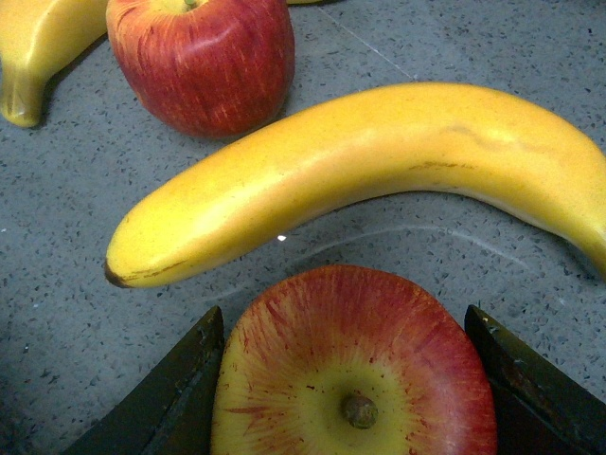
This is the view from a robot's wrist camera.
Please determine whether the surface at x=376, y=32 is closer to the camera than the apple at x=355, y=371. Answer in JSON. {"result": false}
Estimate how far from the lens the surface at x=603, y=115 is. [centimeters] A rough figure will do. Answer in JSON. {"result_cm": 17}
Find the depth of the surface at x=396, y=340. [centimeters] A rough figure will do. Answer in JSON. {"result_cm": 8}
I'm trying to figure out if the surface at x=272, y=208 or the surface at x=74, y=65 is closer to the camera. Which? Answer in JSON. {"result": "surface at x=272, y=208"}
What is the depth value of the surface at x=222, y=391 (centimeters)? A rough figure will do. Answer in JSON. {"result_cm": 8}
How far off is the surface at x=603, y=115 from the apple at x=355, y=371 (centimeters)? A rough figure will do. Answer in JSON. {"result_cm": 18}
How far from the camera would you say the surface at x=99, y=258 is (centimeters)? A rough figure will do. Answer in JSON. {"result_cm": 16}
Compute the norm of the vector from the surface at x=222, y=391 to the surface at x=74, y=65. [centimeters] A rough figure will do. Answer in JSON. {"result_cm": 20}
